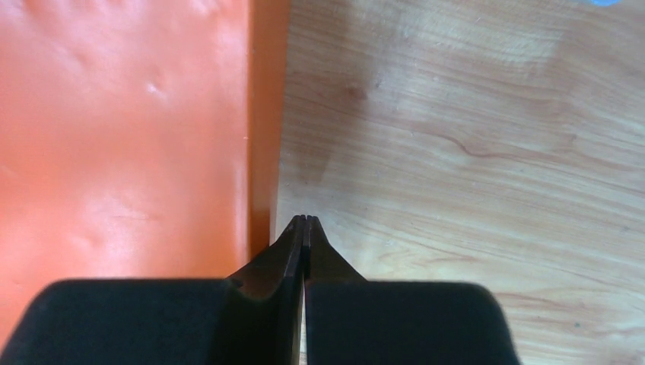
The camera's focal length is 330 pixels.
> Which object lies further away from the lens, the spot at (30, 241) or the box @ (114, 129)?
spot at (30, 241)
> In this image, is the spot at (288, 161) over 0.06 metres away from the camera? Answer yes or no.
Yes
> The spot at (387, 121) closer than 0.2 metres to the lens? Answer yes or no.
Yes
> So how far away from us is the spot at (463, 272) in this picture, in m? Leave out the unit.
0.188
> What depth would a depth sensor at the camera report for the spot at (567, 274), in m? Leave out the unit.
0.187
